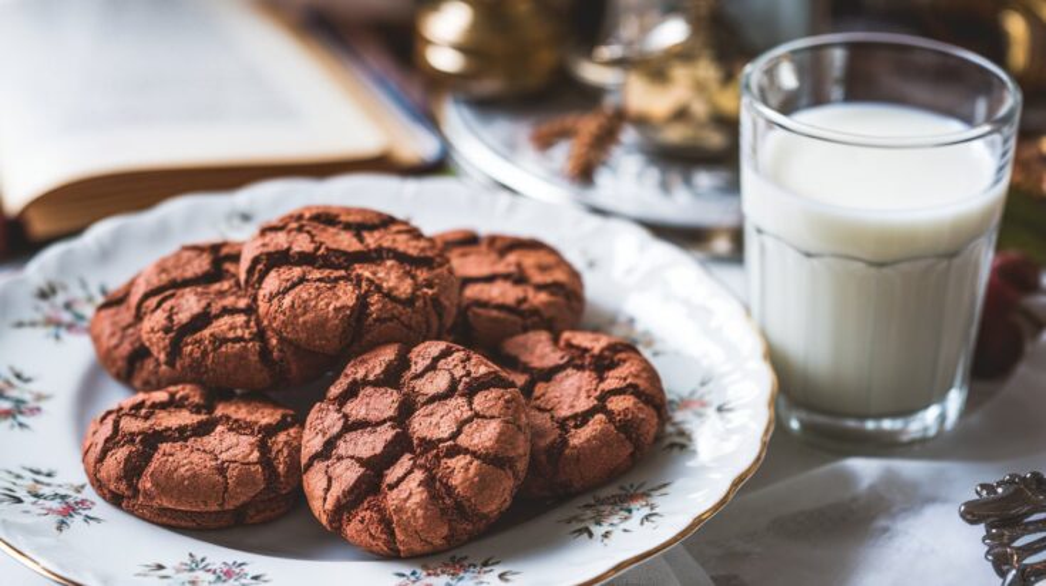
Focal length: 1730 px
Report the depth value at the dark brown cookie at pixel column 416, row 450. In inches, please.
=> 17.3in
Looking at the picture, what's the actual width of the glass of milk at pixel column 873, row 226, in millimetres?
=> 73mm
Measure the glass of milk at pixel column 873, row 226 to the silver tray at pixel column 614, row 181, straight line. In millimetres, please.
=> 191mm
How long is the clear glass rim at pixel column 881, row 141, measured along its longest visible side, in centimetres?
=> 7.8cm
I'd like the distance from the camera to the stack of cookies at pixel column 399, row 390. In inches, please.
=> 17.7in
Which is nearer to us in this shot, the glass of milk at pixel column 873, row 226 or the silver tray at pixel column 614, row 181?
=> the glass of milk
